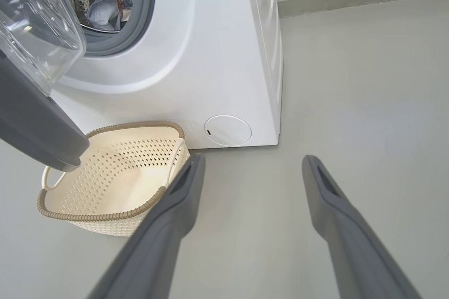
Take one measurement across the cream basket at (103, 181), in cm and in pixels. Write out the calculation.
Physical size ≈ 23.6 cm
Opposite edges: (71, 222), (150, 121)
Apparent size = √((150 − 71)² + (222 − 121)²) = 128 px
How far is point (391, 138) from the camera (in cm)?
52.3
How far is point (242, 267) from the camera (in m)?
0.408
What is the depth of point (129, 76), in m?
0.489
